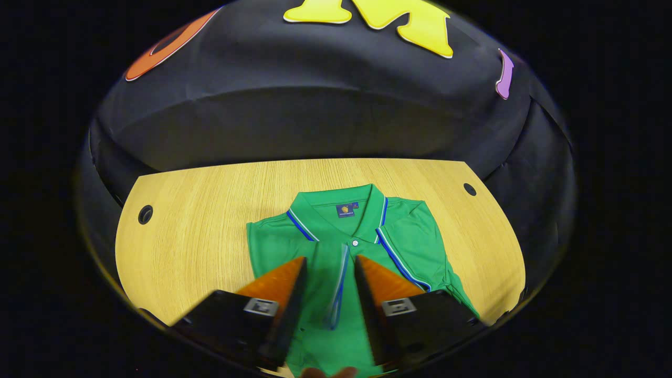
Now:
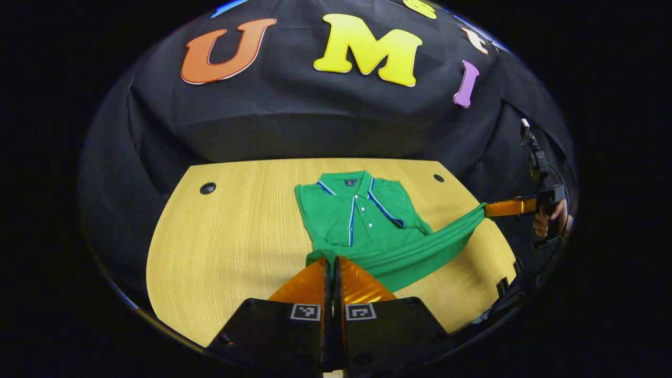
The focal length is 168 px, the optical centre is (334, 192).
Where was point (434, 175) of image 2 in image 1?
[465, 185]
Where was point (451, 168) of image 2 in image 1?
[478, 172]
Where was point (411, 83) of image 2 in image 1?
[448, 53]
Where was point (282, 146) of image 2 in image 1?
[238, 145]
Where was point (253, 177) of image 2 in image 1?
[195, 200]
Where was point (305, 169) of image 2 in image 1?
[272, 182]
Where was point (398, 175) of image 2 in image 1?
[421, 186]
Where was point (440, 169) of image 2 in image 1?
[469, 175]
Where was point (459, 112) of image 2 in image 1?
[496, 103]
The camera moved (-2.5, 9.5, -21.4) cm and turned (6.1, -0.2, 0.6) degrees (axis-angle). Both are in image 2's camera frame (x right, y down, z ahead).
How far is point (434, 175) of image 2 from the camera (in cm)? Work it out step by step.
Same point in image 1: (465, 185)
Lens distortion: too large to triangulate
Depth ≈ 60.6 cm
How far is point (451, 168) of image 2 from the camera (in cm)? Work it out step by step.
Same point in image 1: (478, 172)
Lens distortion: too large to triangulate
Depth ≈ 76.2 cm
